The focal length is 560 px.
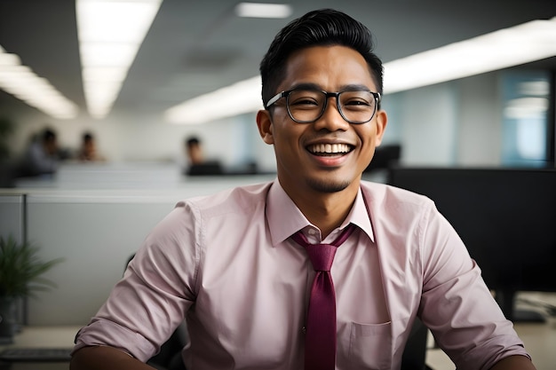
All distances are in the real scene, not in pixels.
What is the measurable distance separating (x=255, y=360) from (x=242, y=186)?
398 mm

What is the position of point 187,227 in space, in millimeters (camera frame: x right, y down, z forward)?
(-178, 84, 1098)

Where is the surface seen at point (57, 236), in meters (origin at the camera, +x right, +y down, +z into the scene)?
(-0.63, 0.15, 1.59)

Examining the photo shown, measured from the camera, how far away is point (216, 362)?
43.9 inches

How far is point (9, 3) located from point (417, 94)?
6582 millimetres

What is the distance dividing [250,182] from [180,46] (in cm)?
533

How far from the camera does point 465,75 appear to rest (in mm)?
8219

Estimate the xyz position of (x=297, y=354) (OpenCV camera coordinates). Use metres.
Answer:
(0.04, 0.33, 1.09)

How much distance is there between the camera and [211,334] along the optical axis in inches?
42.9

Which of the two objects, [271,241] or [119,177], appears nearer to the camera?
[271,241]

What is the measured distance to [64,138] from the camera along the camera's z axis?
13367 mm

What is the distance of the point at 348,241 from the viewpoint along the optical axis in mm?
1152

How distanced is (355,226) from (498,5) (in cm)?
574

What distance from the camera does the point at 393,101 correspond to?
10.6 m

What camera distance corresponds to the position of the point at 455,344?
1.10 m

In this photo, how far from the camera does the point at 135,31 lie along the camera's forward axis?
19.0ft

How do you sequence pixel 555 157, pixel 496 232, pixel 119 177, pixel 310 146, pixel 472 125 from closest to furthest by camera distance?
pixel 310 146
pixel 496 232
pixel 119 177
pixel 555 157
pixel 472 125

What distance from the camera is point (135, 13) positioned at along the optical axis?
5.17 metres

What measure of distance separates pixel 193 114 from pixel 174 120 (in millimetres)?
873

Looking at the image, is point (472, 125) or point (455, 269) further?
point (472, 125)

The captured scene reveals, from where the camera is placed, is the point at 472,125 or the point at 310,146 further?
the point at 472,125

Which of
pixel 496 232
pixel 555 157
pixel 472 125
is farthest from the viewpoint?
pixel 472 125

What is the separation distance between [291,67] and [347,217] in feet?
1.06
